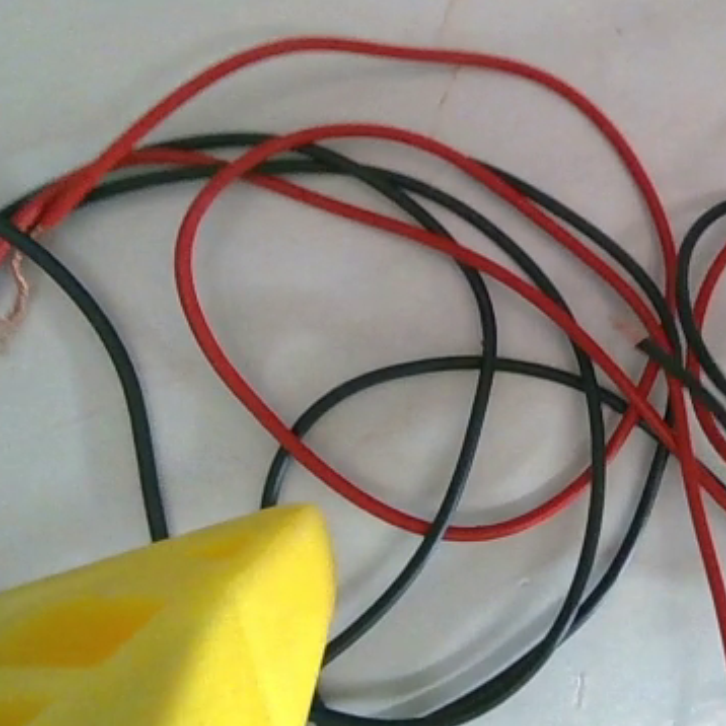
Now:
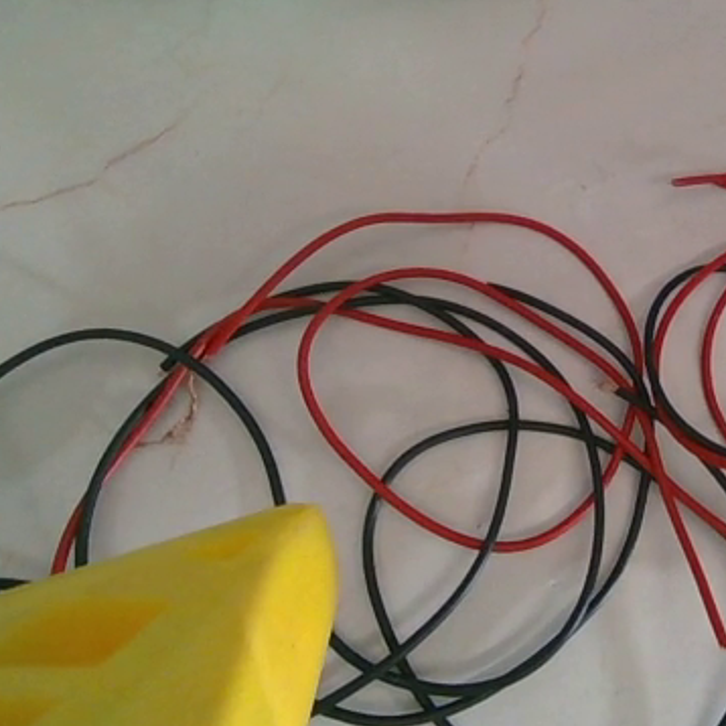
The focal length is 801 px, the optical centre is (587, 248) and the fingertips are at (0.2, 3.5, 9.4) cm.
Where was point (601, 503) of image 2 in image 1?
[601, 480]
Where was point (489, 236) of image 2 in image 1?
[479, 87]
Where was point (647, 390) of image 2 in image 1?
[679, 332]
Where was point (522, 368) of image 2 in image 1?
[507, 284]
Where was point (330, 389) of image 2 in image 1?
[226, 290]
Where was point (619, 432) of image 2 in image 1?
[634, 389]
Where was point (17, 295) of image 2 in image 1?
out of view
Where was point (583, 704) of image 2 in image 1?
out of view
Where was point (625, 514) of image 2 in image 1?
[629, 497]
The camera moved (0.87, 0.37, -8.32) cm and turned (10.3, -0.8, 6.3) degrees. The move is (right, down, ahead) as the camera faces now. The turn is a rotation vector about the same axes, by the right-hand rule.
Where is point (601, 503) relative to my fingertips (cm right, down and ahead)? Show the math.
Match in image 1: (601, 480)
Lens distortion: small
With the camera's turn undone = (601, 480) rotated by (-10.3, 0.8, -6.3) degrees = (649, 643)
Disparity in y = 643 − 503 = 140 px
Pixels from centre = 643 − 248 = 395 px
Depth = (focal length × move down − pixels from centre × move ahead) / disparity = (801 × 0.37 − 395 × (-8.32)) / 140 = (296.37 − (-3286.4)) / 140 = 3582.77 / 140 = 25.6 cm
Right of the camera = (x − centre x) × depth / focal length = (601 − 587) × 25.6 / 801 = 0.4 cm
Down from the camera = (y − centre y) × depth / focal length = (503 − 248) × 25.6 / 801 = 8.1 cm
From the fingertips = (right, down, depth) − fingertips = (0.4, 8.1, 25.6) − (0.2, 3.5, 9.4) = (0.2, 4.6, 16.2) cm
Would the fingertips close on that exact spot? no
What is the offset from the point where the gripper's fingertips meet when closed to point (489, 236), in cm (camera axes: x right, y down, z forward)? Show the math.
Match in image 1: (479, 87)
Lens distortion: small
With the camera's turn undone = (479, 87) rotated by (-10.3, 0.8, -6.3) degrees = (483, 245)
Disparity in y = 245 − 236 = 9 px, too small to triangulate
Estimated depth ≈ 28.1 cm
Right of the camera = (x − centre x) × depth / focal length = (489 − 587) × 28.1 / 801 = -3.4 cm
Down from the camera = (y − centre y) × depth / focal length = (236 − 248) × 28.1 / 801 = -0.4 cm
From the fingertips = (right, down, depth) − fingertips = (-3.4, -0.4, 28.1) − (0.2, 3.5, 9.4) = (-3.6, -3.9, 18.7) cm
Would the fingertips close on that exact spot? no
